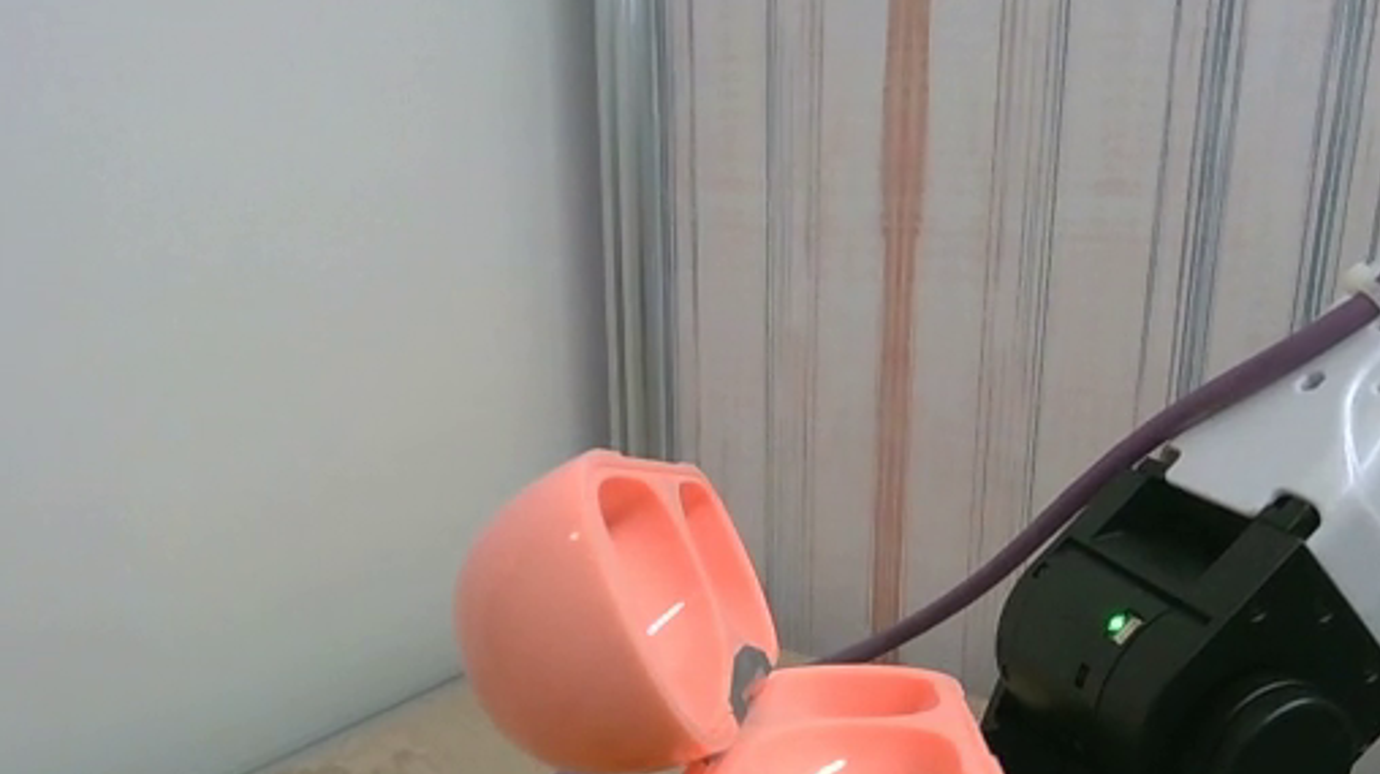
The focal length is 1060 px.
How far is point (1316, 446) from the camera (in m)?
0.23
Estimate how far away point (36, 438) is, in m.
0.61
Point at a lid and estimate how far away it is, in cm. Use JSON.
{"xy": [609, 596], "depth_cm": 6.1}
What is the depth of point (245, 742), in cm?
76.2
